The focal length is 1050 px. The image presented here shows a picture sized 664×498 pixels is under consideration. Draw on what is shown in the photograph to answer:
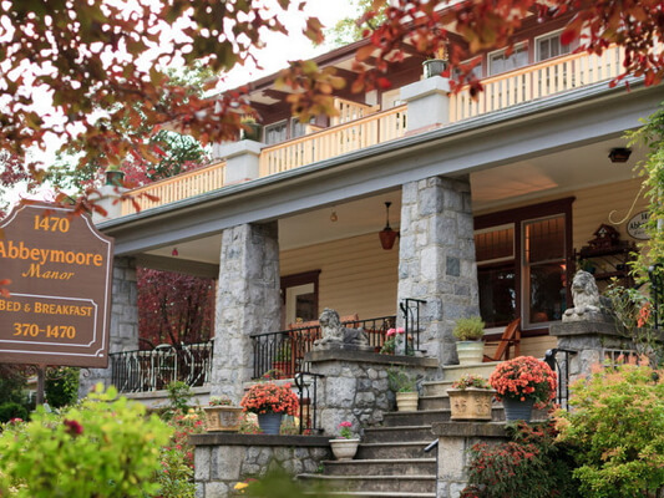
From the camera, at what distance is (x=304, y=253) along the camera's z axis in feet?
68.8

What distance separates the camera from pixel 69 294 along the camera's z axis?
1061cm

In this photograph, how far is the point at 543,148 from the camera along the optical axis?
12.9 metres

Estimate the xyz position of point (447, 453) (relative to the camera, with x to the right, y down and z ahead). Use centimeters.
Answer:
(103, 182, 930)

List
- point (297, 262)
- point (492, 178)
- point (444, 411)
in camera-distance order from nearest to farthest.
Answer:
point (444, 411) → point (492, 178) → point (297, 262)

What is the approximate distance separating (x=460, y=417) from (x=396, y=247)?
948 centimetres

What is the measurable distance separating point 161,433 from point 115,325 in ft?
51.0

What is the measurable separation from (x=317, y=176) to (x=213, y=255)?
6.31 m

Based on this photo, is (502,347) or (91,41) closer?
(91,41)

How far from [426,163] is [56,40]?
9.00m

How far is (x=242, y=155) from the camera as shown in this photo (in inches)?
671

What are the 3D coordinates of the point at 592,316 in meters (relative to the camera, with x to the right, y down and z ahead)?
(2.53, 0.66, 10.18)

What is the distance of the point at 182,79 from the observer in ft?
109

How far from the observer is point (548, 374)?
32.2 ft

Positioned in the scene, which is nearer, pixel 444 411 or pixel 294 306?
pixel 444 411

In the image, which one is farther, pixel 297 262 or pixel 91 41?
pixel 297 262

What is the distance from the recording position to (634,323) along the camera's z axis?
424 inches

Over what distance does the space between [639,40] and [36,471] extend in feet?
11.6

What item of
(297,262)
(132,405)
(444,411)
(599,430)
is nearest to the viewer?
(132,405)

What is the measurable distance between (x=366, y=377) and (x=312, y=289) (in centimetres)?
850

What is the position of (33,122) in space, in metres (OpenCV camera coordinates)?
(-1.59, -0.67, 5.58)

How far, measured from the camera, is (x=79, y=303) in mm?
10544

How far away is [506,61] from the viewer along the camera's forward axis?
683 inches
